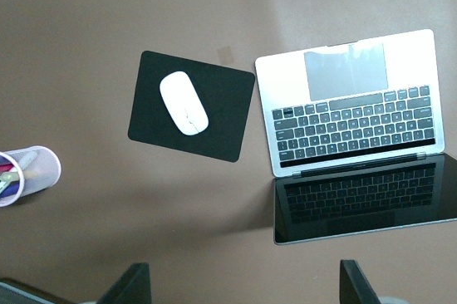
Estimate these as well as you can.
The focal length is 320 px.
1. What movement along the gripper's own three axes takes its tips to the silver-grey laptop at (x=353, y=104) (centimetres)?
15.9 cm right / 10.2 cm up / 40.0 cm forward
